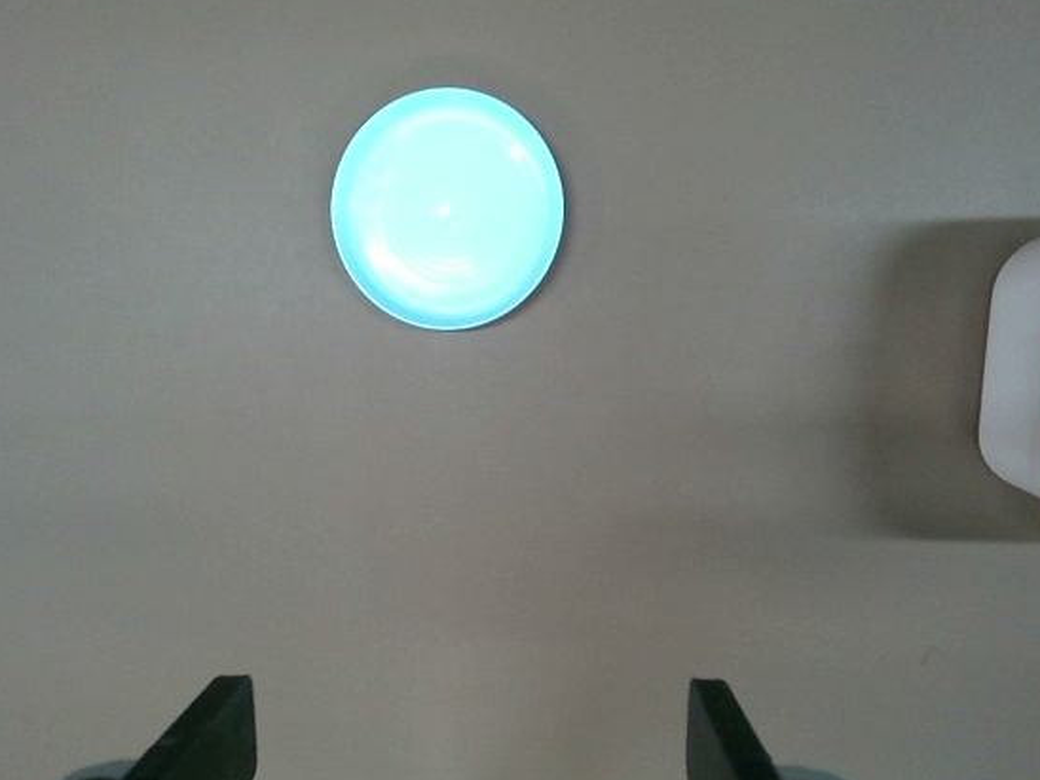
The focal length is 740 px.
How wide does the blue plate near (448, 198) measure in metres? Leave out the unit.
0.18
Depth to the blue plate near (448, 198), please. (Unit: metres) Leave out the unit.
0.59
